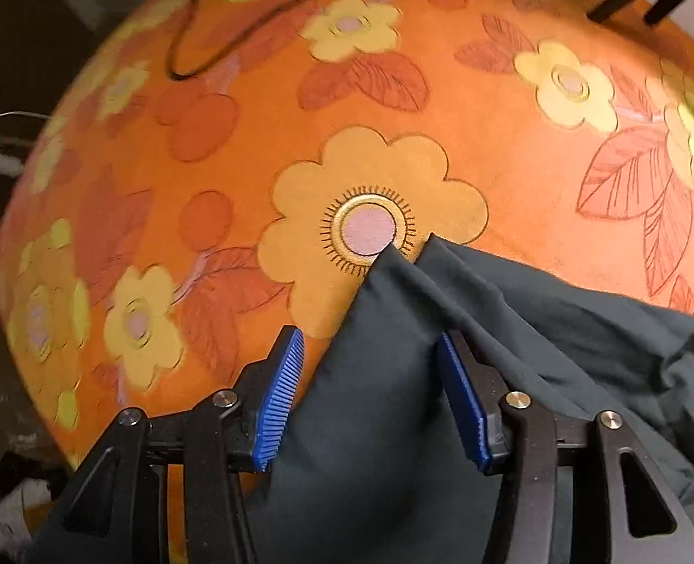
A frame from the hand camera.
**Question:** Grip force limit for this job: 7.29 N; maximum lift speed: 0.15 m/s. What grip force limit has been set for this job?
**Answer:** The grip force limit is set to 7.29 N.

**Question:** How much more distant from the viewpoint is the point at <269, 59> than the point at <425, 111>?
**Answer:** 2.4 centimeters

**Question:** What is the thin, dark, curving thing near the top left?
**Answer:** A black cord or cable

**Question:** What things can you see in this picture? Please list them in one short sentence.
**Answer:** I can see a dark grey cloth, a flower-patterned orange covering, a black cord and a gripper with two blue-padded fingers.

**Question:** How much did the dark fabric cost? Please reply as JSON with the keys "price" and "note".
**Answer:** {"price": null, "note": "I can't tell the price from a photo."}

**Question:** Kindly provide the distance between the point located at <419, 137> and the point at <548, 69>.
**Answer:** 9.9 centimeters

